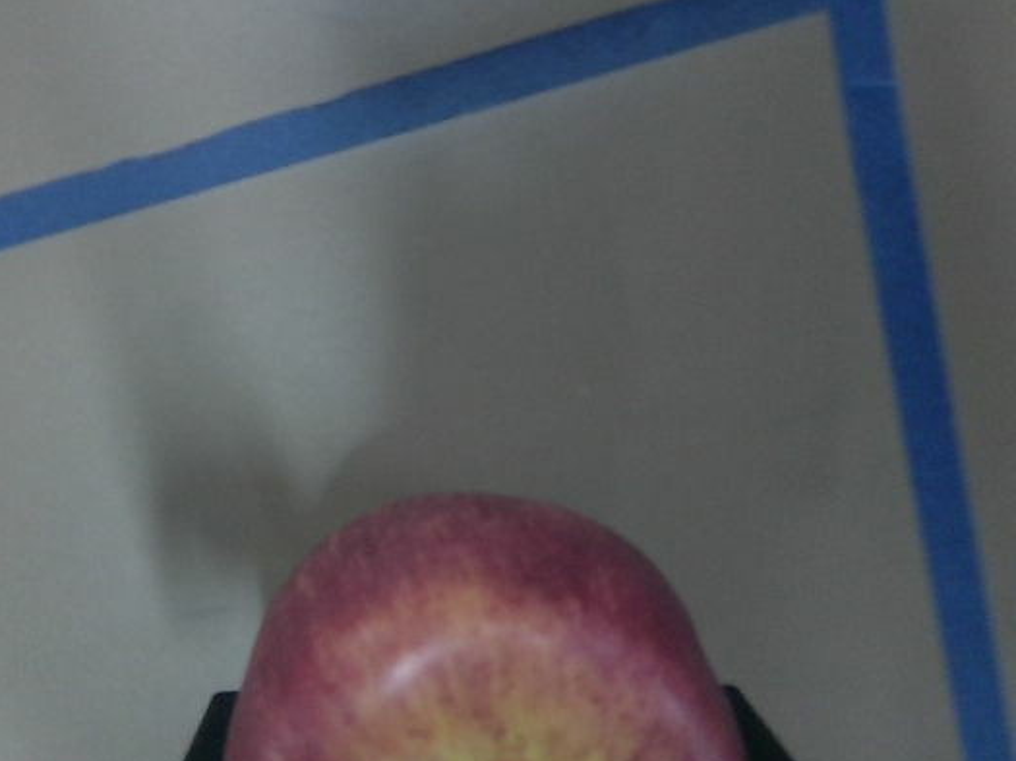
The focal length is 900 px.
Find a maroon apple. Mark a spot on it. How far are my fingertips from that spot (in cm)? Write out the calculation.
Where the fingertips would meet: at (471, 723), depth ~ 16.0 cm
Maroon apple: at (480, 684), depth ~ 12.9 cm
Ahead = object depth - fingertip depth = 12.9 - 16.0 = -3.1 cm
Right of the fingertips ~ -0.1 cm
Down from the fingertips ~ -1.7 cm
Distance = sqrt(ahead**2 + right**2 + down**2) = sqrt((-3.1)**2 + (-0.1)**2 + (-1.7)**2) = 3.5 cm
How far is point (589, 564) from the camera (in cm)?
13.7
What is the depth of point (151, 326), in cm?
18.4
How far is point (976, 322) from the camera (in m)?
0.180
